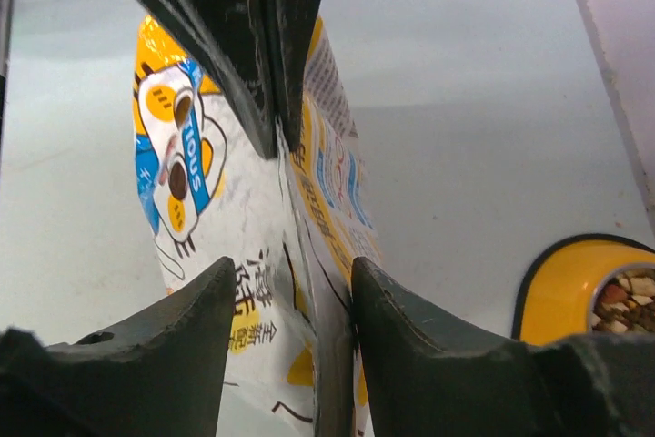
> teleop check: sideways distance from claw to the yellow double-bowl feeder in mm?
right 284 mm
> Depth to the yellow double-bowl feeder, please. Give it in mm.
389 mm
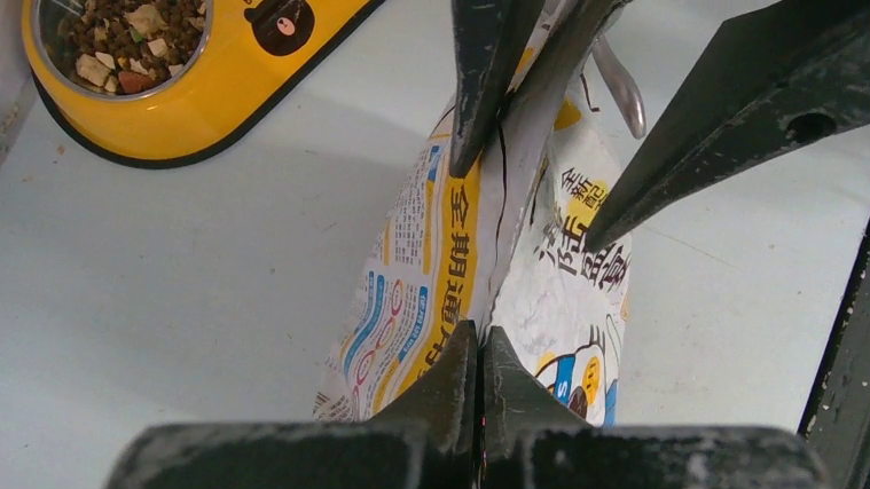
> teleop check: sideways distance from claw to the yellow double-bowl feeder in mm?
left 254 mm
> Depth to the yellow double-bowl feeder, please. Give it in mm.
378 mm
